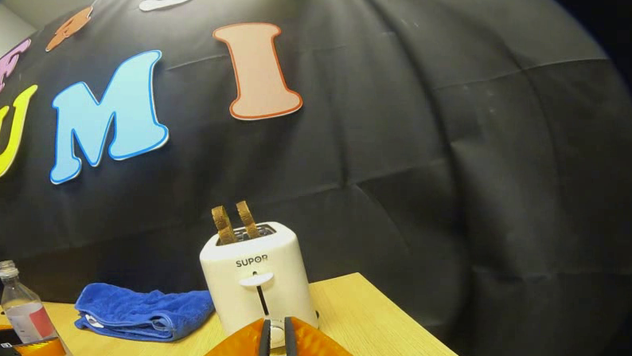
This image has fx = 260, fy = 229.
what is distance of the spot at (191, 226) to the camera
~18.4 inches
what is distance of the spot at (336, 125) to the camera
~22.8 inches
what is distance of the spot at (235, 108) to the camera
~20.6 inches
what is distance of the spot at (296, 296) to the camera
~10.5 inches
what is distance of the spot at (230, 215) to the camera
~19.5 inches
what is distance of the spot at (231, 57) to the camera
~21.0 inches
